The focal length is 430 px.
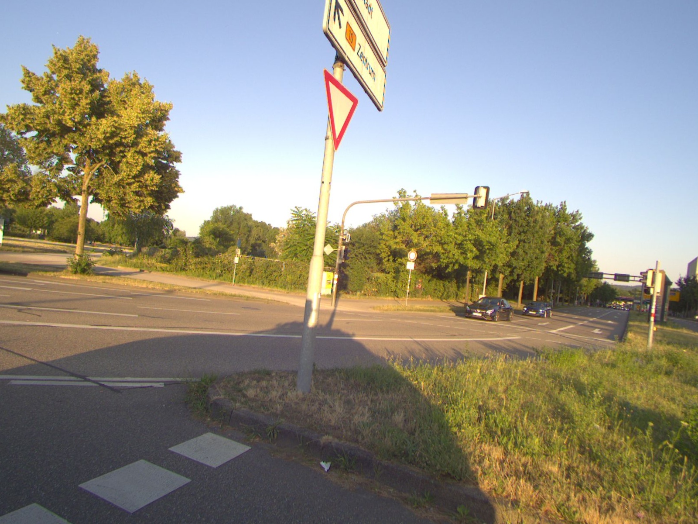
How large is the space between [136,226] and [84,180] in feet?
92.9

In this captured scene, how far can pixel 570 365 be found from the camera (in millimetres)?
8567

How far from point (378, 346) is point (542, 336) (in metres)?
11.8

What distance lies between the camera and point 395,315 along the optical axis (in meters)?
22.7

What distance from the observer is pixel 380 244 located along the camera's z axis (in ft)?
127

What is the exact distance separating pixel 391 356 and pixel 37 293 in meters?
10.6

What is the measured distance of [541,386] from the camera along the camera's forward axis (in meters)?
6.63

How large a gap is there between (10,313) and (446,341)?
36.1ft

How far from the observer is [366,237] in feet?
107

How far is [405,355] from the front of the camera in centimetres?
942

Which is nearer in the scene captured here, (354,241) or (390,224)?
(354,241)

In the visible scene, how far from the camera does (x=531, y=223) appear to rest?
132ft

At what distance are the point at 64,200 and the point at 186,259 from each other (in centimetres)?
1357

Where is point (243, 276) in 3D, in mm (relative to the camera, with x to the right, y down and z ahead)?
(-7561, 981, 30390)

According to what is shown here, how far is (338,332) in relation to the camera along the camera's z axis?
12.2 m

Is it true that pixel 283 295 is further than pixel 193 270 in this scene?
No

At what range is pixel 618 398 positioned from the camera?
247 inches

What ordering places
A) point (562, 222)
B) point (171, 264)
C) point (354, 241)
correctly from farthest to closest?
point (562, 222) > point (171, 264) > point (354, 241)

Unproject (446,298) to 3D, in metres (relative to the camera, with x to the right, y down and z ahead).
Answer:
(9.78, 3.53, 44.03)

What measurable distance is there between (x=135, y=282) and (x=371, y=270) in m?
23.4

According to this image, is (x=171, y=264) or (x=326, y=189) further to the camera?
(x=171, y=264)

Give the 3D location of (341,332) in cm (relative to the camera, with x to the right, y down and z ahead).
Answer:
(-22, 195, 1240)

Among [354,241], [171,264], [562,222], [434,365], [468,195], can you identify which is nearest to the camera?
[434,365]
